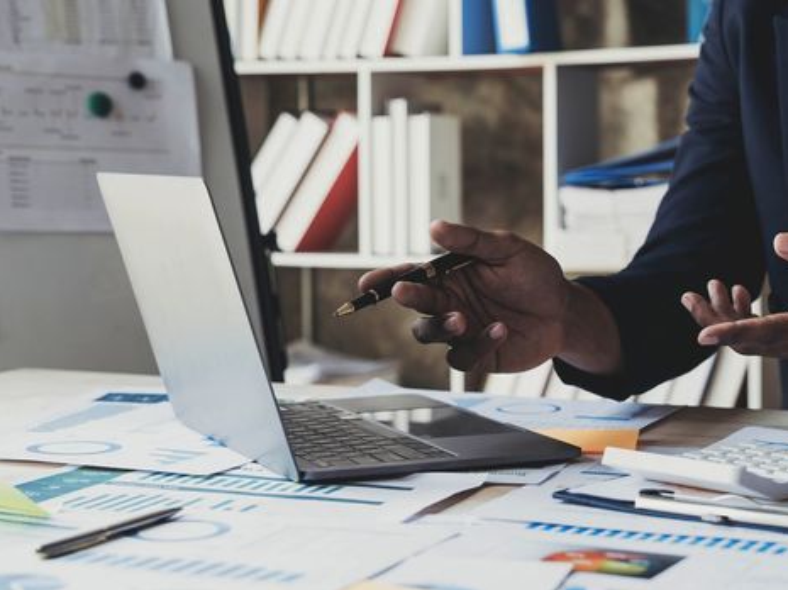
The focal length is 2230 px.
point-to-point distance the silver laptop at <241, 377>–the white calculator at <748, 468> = 1.1 ft.
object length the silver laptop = 1.2 ft.
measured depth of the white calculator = 4.6 ft.
